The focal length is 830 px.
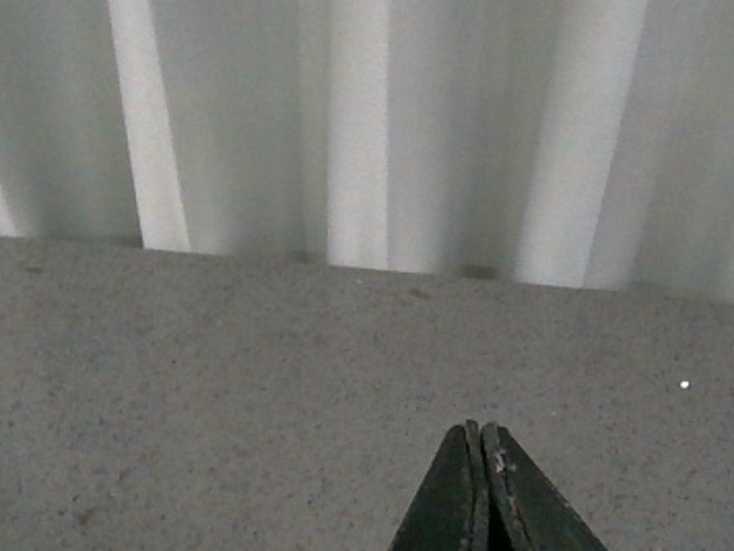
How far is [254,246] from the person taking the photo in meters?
0.676

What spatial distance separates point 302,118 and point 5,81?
0.213m

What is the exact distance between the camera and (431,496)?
0.271ft

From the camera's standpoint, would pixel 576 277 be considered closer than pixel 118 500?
No

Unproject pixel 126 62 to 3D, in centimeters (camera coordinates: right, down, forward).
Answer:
(-15.9, -14.1, 55.1)

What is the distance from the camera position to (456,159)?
0.593 m

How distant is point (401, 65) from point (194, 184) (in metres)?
0.184

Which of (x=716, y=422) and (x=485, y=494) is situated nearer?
(x=485, y=494)

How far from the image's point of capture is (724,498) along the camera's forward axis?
447mm

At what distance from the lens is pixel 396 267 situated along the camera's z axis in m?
0.629

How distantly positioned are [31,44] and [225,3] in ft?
0.497

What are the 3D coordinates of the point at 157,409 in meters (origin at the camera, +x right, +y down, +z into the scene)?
(-0.125, 0.080, 0.495)

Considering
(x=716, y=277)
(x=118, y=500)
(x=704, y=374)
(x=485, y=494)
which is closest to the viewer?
(x=485, y=494)

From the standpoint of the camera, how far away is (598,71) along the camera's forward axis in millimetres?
514

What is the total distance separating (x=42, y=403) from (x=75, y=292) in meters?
0.119

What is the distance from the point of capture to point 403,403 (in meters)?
0.507

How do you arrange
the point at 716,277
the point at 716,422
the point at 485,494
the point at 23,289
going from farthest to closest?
the point at 716,277 → the point at 23,289 → the point at 716,422 → the point at 485,494

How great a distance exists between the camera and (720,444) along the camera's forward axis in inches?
19.02

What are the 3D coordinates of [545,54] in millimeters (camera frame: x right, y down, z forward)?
(119, -147, 547)

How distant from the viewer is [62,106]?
24.69 inches

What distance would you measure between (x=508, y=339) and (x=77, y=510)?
29.2 cm

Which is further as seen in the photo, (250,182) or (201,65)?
(250,182)

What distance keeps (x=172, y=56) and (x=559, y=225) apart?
29.1 cm
